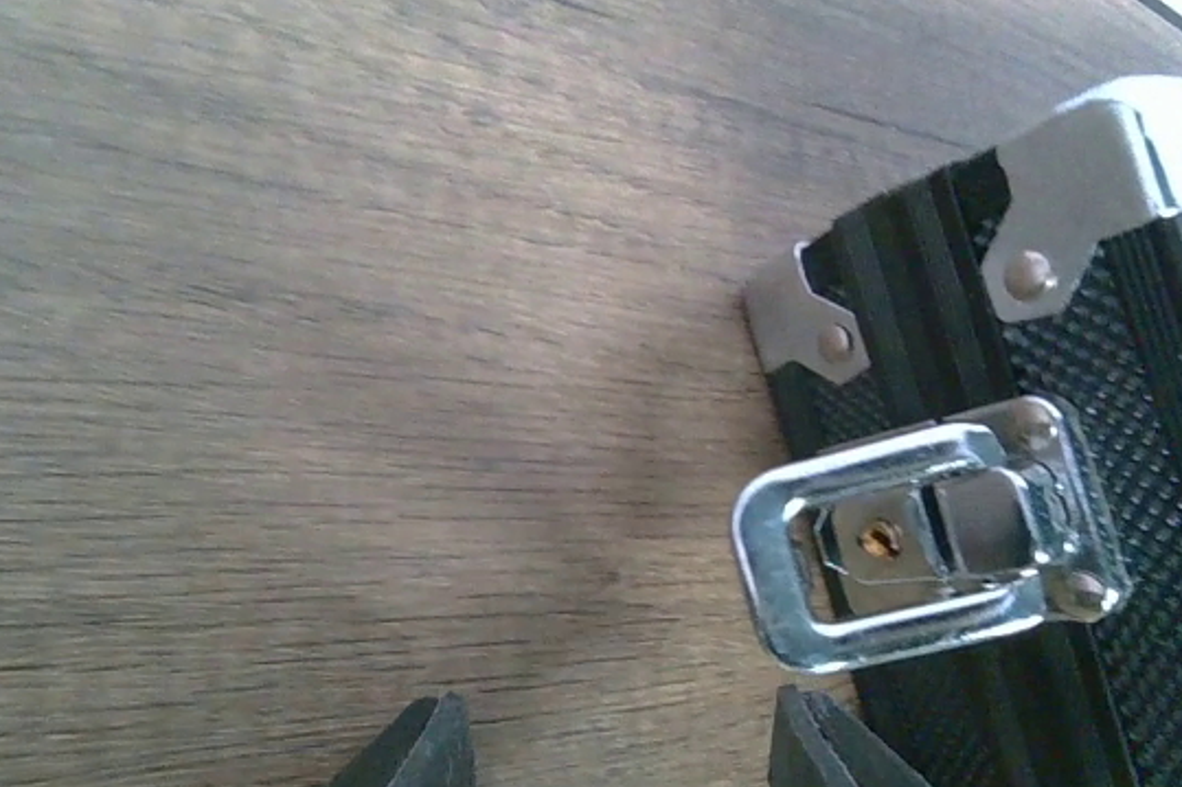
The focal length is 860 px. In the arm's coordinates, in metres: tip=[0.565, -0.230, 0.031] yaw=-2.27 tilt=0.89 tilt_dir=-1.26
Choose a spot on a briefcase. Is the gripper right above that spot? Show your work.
Briefcase: pixel (1036, 522)
Going straight down, the gripper lands at: (559, 739)
Gap right in the image ≈ 0.035 m
Gap up in the image ≈ 0.023 m
Image right, in the arm's axes = (cos(yaw), sin(yaw)) = (cos(-2.27), sin(-2.27)) = (-0.644, -0.765)
Image up, in the arm's axes = (-sin(yaw), cos(yaw)) = (0.765, -0.644)
Move = gap right × image right + gap up × image up = 0.035 × (-0.644, -0.765) + 0.023 × (0.765, -0.644) = (-0.005, -0.042) m
New position = tip + move = (0.565, -0.230) + (-0.005, -0.042) = (0.560, -0.272) m
Length of the move = √((-0.005)² + (-0.042)²) = 0.042 m
Lined up (within 0.02 m)? 0.042 ≥ 0.02, so no
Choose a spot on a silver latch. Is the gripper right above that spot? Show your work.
Silver latch: pixel (963, 529)
Going straight down, the gripper lands at: (559, 739)
Gap right in the image ≈ 0.035 m
Gap up in the image ≈ 0.024 m
Image right, in the arm's axes = (cos(yaw), sin(yaw)) = (cos(-2.27), sin(-2.27)) = (-0.644, -0.765)
Image up, in the arm's axes = (-sin(yaw), cos(yaw)) = (0.765, -0.644)
Move = gap right × image right + gap up × image up = 0.035 × (-0.644, -0.765) + 0.024 × (0.765, -0.644) = (-0.004, -0.042) m
New position = tip + move = (0.565, -0.230) + (-0.004, -0.042) = (0.561, -0.272) m
Length of the move = √((-0.004)² + (-0.042)²) = 0.042 m
Lined up (within 0.02 m)? 0.042 ≥ 0.02, so no
